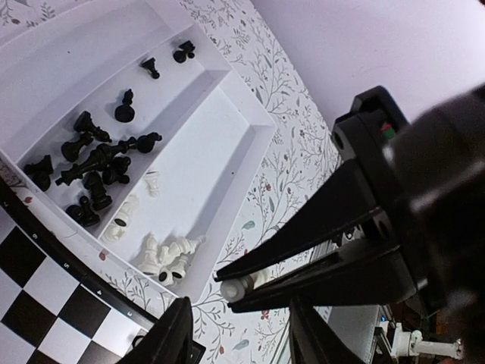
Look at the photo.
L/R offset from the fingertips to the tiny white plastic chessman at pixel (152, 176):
83 millimetres left
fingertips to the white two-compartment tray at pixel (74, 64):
158 millimetres left, 101 millimetres up, 158 millimetres forward
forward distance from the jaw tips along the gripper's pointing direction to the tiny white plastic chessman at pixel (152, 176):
149 millimetres
